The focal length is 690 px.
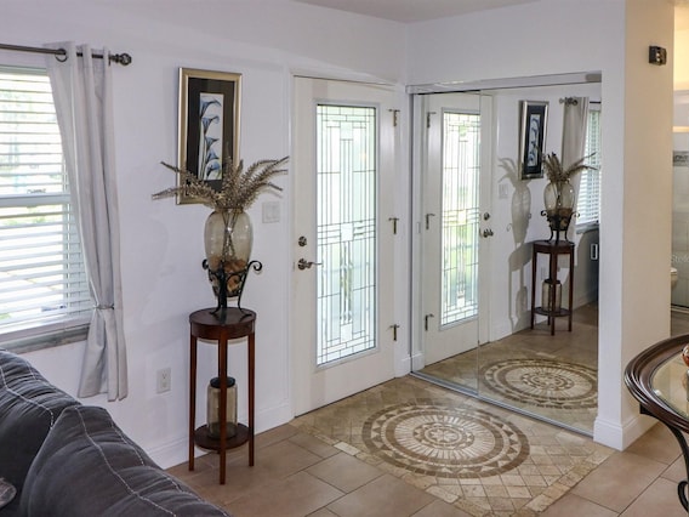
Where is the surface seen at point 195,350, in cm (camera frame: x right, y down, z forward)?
(-72, 44, 330)

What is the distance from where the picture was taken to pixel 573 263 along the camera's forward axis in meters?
3.92

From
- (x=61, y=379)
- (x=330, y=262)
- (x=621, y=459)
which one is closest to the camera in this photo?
(x=61, y=379)

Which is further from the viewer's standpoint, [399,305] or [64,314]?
[399,305]

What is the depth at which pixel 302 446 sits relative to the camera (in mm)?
3665

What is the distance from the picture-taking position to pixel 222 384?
3221 millimetres

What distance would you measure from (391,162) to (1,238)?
246 centimetres

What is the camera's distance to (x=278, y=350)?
3914 millimetres

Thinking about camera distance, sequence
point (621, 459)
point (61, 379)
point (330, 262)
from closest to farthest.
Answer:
1. point (61, 379)
2. point (621, 459)
3. point (330, 262)

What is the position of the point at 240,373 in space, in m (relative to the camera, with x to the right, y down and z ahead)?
(-0.57, 0.63, 3.73)

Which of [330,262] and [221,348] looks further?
[330,262]

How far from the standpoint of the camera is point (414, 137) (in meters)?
4.59

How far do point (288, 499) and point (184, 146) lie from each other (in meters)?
1.73

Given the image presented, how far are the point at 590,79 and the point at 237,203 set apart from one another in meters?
1.96

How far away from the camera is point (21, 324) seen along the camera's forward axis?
9.50 feet

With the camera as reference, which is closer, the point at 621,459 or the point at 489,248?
the point at 621,459

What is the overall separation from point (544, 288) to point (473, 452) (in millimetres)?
1116

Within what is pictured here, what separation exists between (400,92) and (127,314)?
2334 mm

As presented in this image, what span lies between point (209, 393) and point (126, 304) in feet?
1.96

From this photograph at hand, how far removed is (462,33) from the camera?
4.18m

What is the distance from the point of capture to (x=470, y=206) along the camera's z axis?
450 cm

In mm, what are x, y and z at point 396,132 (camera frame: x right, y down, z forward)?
(336, -820, 4490)

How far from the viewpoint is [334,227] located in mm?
4168
